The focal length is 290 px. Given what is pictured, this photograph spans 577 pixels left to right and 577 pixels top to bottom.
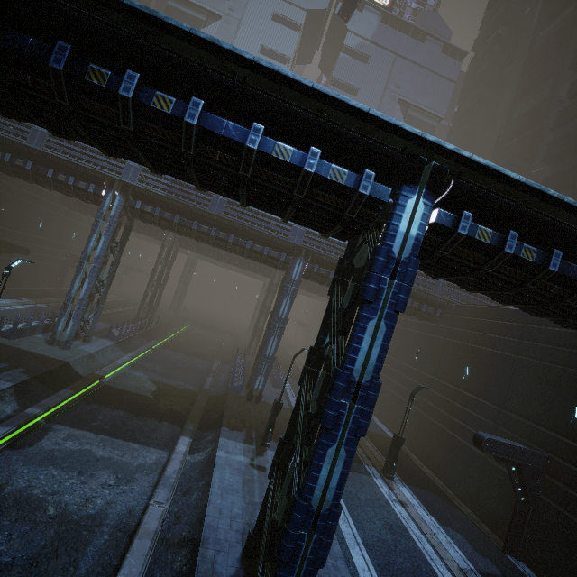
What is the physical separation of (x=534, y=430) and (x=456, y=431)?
16.5 ft

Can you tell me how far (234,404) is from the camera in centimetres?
1989

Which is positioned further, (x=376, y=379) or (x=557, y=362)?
(x=557, y=362)

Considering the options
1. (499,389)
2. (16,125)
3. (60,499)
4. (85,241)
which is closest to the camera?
(60,499)

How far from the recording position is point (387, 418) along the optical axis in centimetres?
2656

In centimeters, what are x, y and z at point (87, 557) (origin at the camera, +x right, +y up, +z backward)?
(-583, -782, -838)

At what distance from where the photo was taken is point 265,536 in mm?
7668

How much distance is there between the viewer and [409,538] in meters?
12.2

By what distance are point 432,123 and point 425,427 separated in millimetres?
51888

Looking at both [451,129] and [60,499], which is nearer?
[60,499]

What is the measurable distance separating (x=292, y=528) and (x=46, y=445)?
11.8m

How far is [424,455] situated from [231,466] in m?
15.3

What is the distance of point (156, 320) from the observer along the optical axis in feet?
126

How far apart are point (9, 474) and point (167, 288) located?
231 ft

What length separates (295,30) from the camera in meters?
47.6

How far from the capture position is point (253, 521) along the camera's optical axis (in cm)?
1029

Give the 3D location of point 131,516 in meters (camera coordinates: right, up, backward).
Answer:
(-5.54, -8.01, -10.16)

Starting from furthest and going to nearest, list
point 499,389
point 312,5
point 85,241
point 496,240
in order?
point 312,5, point 85,241, point 499,389, point 496,240

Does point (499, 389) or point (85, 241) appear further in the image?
point (85, 241)

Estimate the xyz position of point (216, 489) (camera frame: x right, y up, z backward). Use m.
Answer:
(-2.79, -7.84, -11.23)

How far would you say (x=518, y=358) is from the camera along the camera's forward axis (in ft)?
53.8

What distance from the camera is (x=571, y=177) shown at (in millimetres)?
29844

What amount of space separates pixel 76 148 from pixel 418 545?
28646 mm
